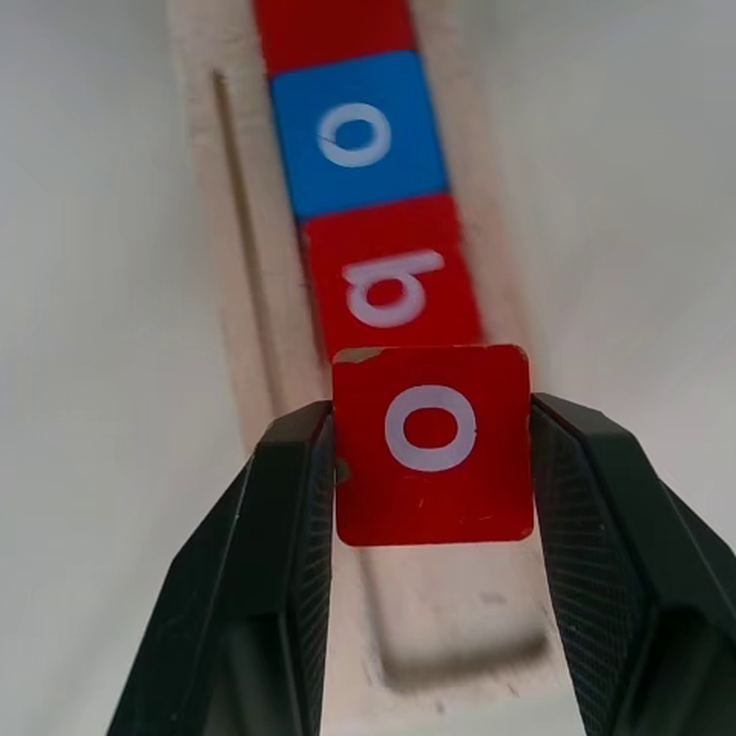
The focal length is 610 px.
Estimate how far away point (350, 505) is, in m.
0.095
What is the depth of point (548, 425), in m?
0.087
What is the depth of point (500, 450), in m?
0.095
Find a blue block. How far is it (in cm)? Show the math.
Location: (336, 108)
Edge pixels: (281, 148), (433, 118)
Apparent size = √((433 - 281)² + (148 - 118)²) = 155 px
Physical size ≈ 3.2 cm
Depth = focal length × physical size / apparent size = 610 × 3.2 / 155 = 12.6 cm
